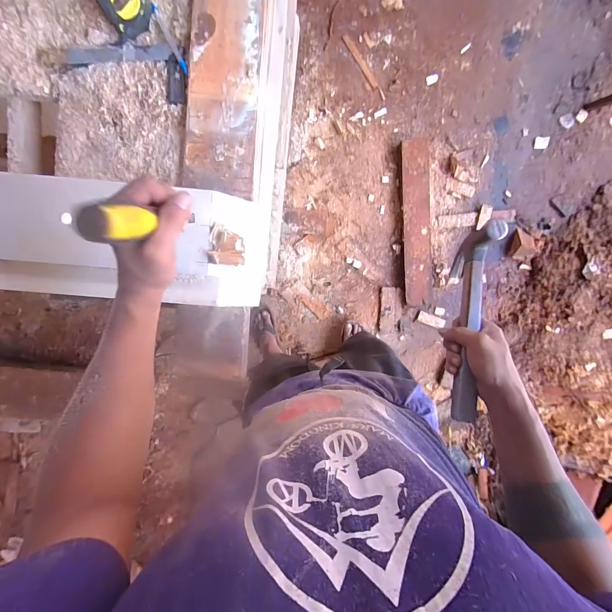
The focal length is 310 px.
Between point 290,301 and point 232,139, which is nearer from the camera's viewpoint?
point 232,139

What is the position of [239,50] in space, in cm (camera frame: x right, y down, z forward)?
(-10.9, -42.2, 51.6)

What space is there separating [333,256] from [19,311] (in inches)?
55.42

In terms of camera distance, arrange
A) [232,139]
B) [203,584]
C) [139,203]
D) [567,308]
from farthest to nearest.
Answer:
[567,308]
[232,139]
[139,203]
[203,584]

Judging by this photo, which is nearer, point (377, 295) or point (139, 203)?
point (139, 203)

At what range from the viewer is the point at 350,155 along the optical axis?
4.354 ft

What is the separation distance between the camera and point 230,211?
1.579 feet

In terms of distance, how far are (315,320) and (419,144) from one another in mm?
831

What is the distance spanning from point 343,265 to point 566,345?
93.3 centimetres

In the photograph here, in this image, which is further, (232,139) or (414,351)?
(414,351)

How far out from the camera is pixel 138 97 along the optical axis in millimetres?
541

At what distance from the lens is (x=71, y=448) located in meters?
0.28

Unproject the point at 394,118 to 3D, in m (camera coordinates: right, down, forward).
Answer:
(0.380, -0.801, 1.335)

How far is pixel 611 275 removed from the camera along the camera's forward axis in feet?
3.92

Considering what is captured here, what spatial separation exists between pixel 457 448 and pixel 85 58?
1651mm

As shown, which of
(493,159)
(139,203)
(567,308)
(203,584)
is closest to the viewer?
(203,584)

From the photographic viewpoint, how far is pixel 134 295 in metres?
0.30

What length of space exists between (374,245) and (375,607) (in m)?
1.27

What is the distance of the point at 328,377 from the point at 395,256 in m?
0.93

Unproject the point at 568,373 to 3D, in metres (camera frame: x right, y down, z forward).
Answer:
(1.015, 0.262, 1.208)

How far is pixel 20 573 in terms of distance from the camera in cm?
21.0

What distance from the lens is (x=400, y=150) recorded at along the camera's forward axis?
4.260 feet

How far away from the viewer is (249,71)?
51.7cm
